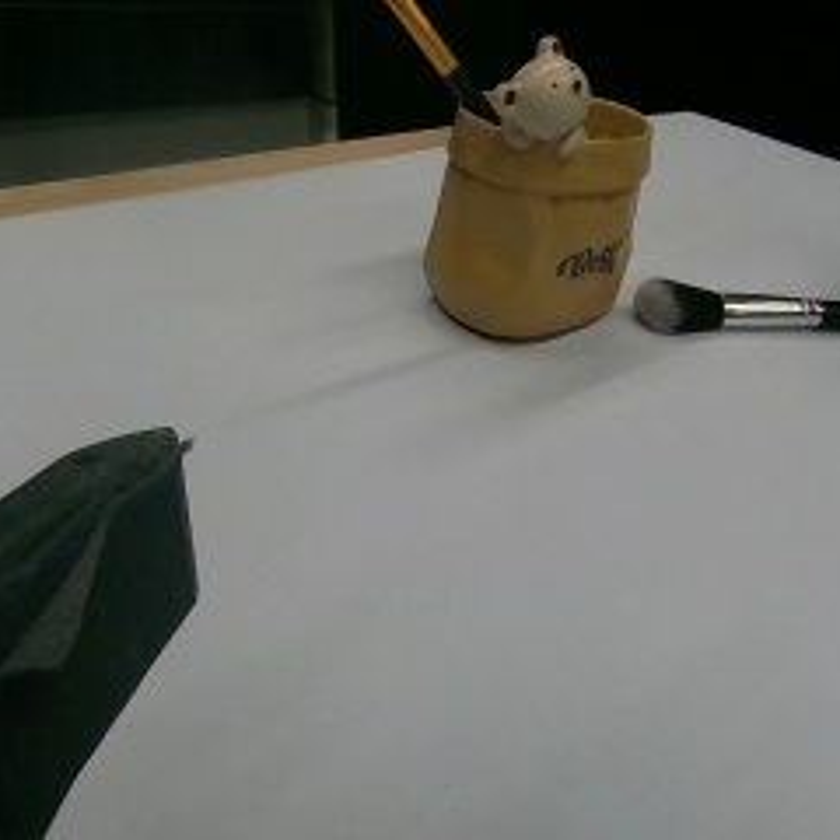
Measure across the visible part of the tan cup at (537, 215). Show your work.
Actual size ~ 7.7 cm
Edges: (437, 193), (632, 237)
Size in the image = sqrt((632 - 437)**2 + (237 - 193)**2) = 200 px
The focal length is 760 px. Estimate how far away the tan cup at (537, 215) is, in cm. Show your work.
Depth = focal length * actual size / size in the image = 760 * 7.7 / 200 = 29.3 cm
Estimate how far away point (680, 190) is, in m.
0.476
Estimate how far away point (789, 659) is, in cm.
18.6
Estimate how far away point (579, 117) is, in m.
0.249
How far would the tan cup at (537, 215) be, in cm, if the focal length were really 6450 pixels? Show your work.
Depth = focal length * actual size / size in the image = 6450 * 7.7 / 200 = 248.3 cm
